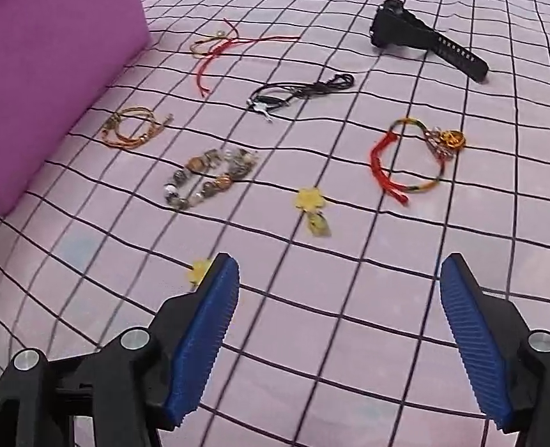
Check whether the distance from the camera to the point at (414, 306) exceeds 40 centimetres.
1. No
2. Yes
1
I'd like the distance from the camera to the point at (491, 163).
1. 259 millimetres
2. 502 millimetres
1
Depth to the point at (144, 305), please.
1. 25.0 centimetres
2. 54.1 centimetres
1
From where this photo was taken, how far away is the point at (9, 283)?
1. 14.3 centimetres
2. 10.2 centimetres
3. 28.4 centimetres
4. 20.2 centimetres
3
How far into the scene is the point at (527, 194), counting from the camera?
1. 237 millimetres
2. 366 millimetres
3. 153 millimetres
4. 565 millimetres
1
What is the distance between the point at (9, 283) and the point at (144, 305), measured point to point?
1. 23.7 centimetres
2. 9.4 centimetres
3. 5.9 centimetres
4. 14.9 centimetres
4
